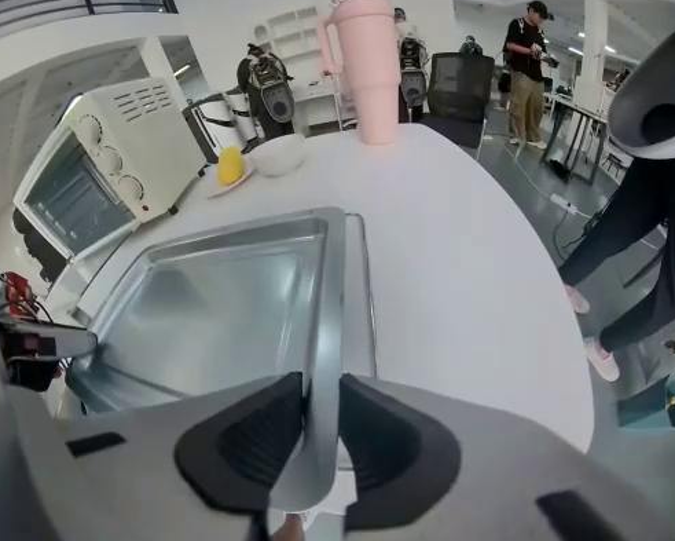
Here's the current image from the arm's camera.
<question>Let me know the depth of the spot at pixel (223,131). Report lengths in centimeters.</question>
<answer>210.5</answer>
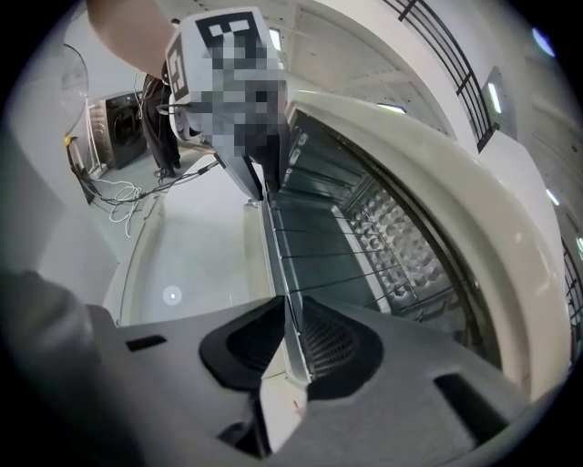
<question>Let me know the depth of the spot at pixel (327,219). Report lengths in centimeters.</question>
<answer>31.2</answer>
